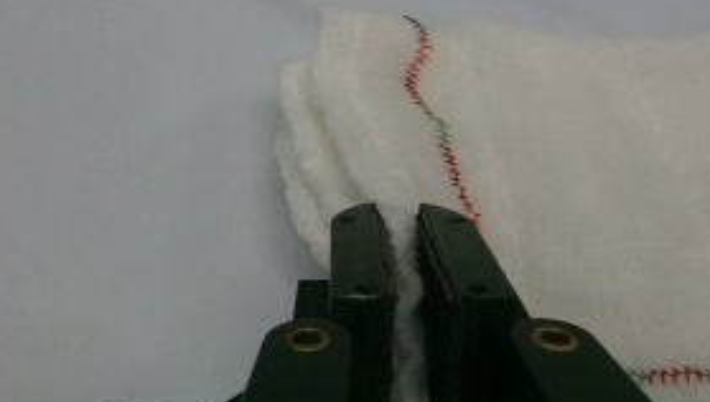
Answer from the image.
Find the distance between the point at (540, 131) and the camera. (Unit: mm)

About 159 mm

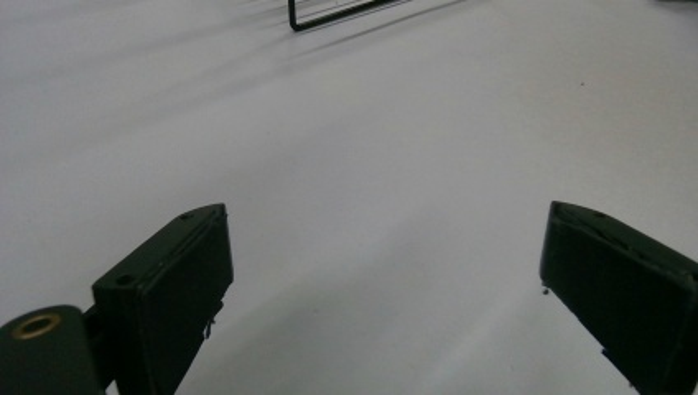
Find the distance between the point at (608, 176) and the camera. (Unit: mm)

About 189 mm

